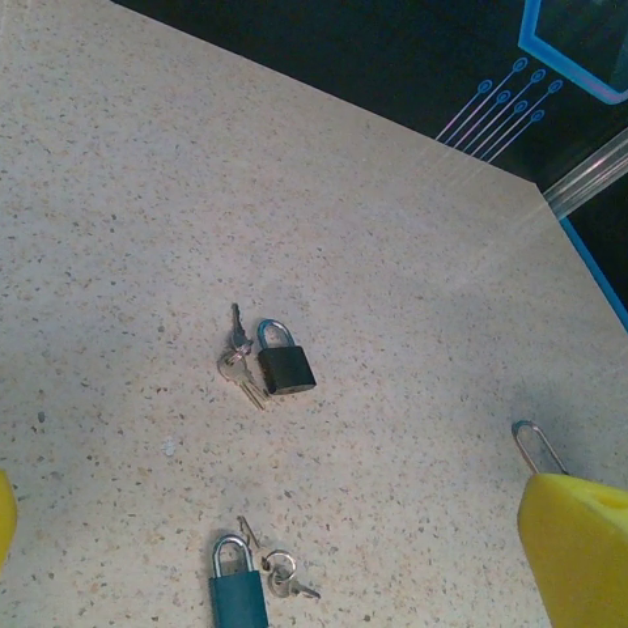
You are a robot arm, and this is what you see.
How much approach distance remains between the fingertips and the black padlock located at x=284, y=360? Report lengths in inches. 8.0
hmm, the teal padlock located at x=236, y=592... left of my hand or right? left
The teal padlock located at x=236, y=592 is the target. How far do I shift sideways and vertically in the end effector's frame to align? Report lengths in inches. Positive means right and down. [-0.5, 5.7]
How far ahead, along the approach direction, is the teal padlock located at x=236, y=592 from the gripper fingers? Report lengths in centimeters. 8.0
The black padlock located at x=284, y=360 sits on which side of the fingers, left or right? right
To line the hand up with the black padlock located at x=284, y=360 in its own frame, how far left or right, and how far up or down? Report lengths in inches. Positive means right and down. [0.5, 3.9]
